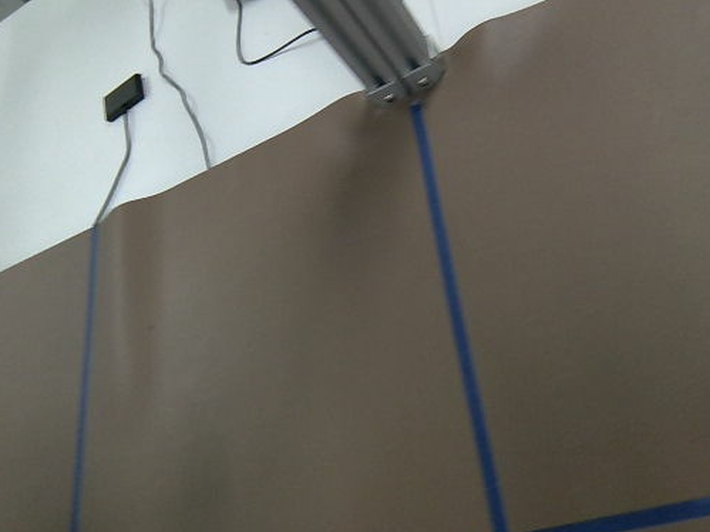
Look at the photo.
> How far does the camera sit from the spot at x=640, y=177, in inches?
17.8
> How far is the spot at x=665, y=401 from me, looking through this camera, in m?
0.398
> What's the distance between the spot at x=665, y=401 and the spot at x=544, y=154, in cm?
20.1
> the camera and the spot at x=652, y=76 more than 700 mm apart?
No.
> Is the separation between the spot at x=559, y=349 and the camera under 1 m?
Yes.
